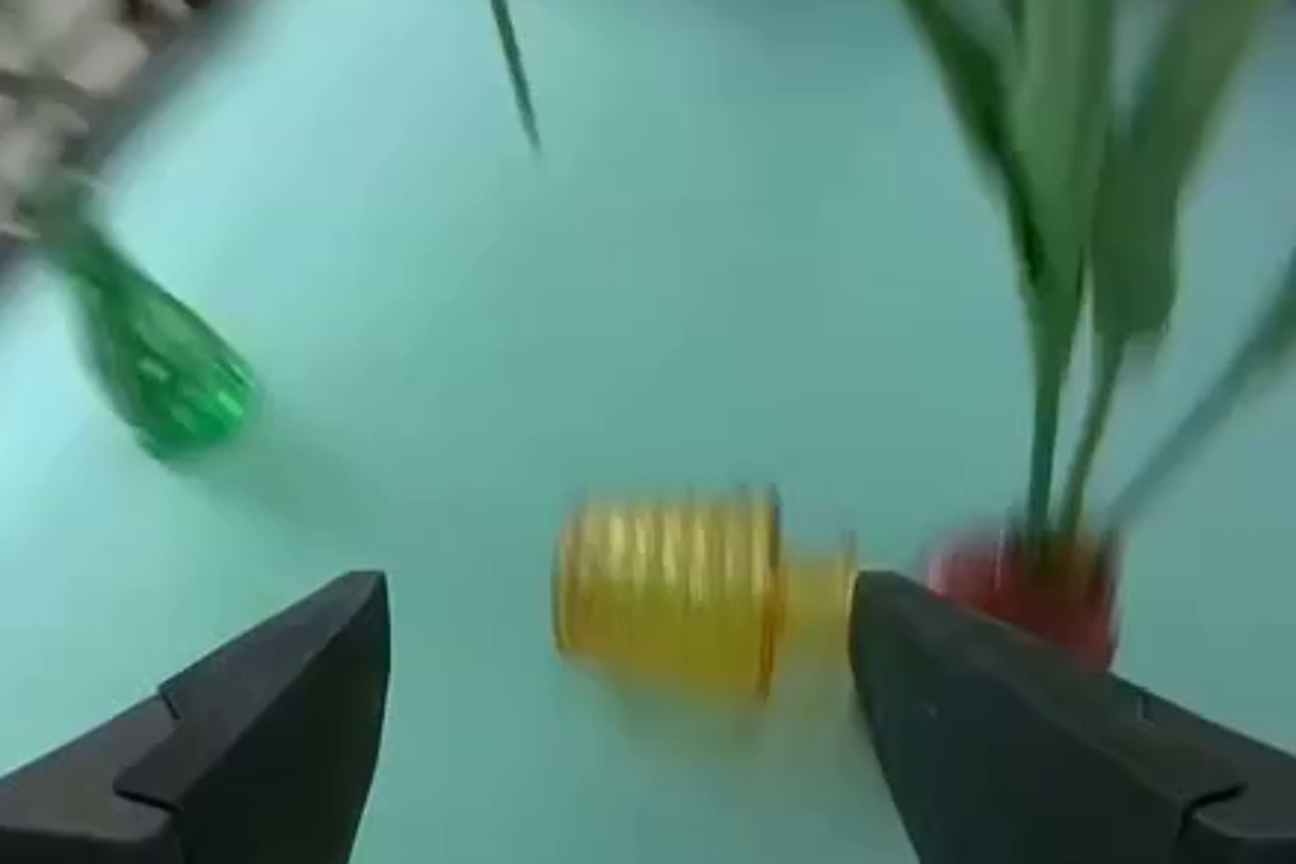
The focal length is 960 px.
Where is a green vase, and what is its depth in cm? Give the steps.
Position in the image: (173, 374)
Edges: (93, 366), (167, 293)
Span in the image = √((167 − 93)² + (366 − 293)²) = 104 px
Physical span ≈ 4.6 cm
Depth = focal length × physical span ÷ span in the image = 960 × 4.6 ÷ 104 = 42.5 cm
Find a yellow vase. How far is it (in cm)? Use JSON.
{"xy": [693, 605], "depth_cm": 29.1}
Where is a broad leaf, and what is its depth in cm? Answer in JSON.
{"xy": [1185, 108], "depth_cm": 17.4}
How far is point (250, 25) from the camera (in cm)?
61.7
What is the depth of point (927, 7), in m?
0.17
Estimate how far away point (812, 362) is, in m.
0.44
